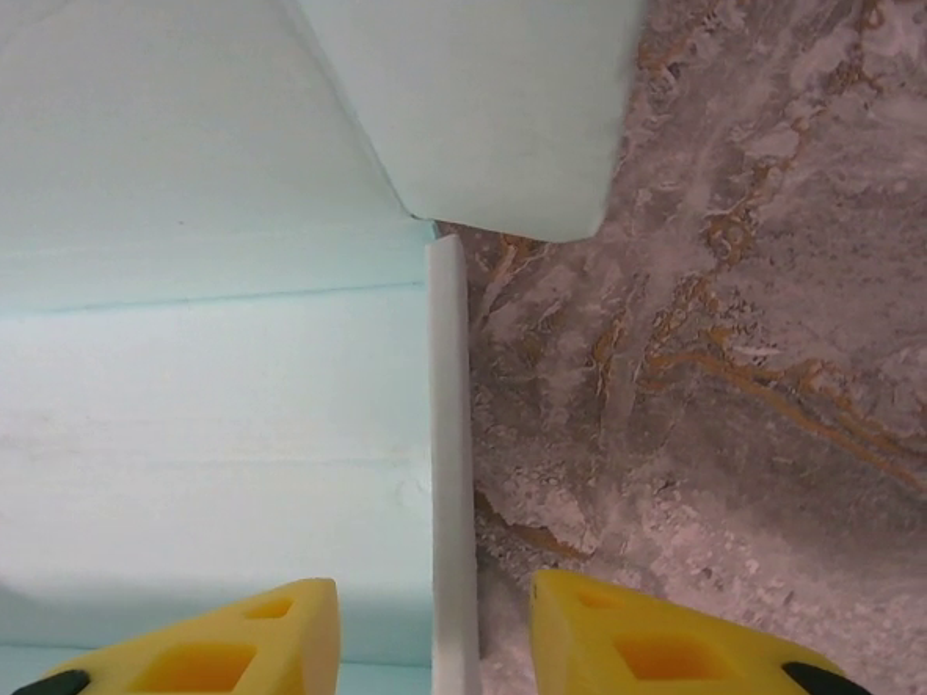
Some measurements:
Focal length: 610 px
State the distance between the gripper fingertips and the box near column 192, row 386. Approximately 0.109m.
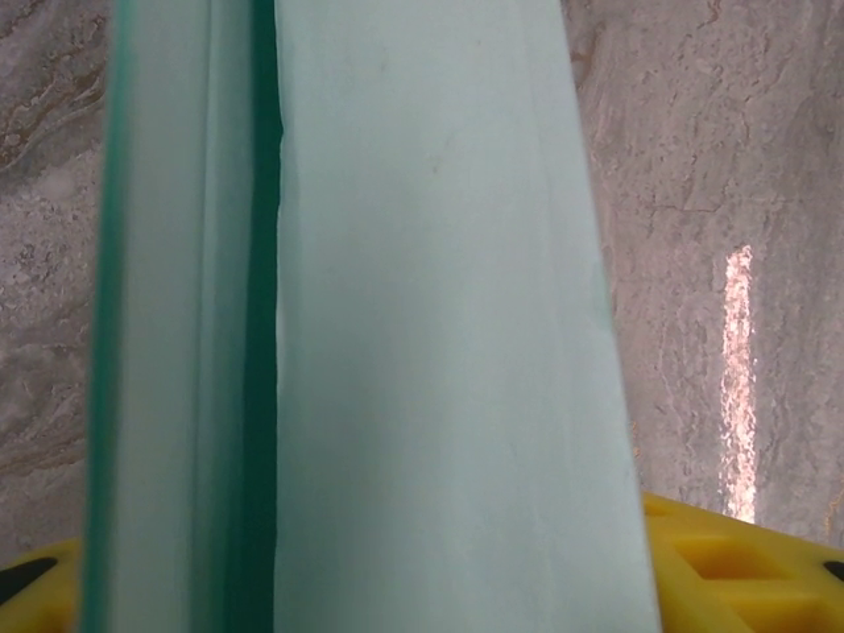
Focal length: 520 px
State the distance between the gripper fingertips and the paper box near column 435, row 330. Approximately 0.047m.
